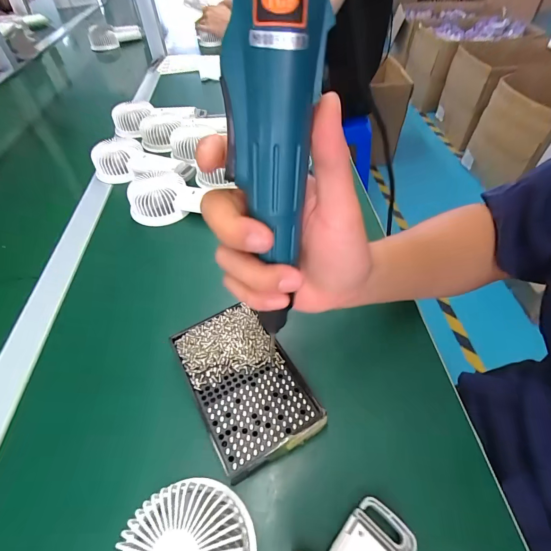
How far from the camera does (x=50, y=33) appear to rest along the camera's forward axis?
47.48 inches

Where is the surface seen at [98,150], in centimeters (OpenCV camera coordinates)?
(-27.6, -19.4, 49.3)

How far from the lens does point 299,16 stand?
4.76 inches

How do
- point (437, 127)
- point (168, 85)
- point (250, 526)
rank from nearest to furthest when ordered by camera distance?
point (250, 526), point (168, 85), point (437, 127)

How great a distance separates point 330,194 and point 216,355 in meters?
0.19

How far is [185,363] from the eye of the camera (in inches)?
11.49

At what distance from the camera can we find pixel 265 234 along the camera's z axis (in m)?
0.17

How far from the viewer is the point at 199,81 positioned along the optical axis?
0.80 meters

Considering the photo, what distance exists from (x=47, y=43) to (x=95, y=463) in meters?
1.61

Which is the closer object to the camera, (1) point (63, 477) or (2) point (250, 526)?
(2) point (250, 526)

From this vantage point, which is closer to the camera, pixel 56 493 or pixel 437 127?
pixel 56 493

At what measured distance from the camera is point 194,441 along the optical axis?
328 mm

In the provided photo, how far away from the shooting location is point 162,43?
0.89 m

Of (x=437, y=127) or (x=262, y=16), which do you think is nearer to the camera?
(x=262, y=16)

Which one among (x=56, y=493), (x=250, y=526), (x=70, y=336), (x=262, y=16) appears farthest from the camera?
(x=70, y=336)

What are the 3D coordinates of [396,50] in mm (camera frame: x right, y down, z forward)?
(780, -1451, 2038)

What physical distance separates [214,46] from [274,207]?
3.385 ft

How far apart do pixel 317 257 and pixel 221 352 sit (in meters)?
0.15

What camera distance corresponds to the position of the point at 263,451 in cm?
24.4

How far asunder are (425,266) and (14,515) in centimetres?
40.9

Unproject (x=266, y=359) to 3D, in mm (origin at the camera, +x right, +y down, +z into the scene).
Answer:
(-8, 78, 293)

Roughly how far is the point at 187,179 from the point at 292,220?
356 millimetres

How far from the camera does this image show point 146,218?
0.44m
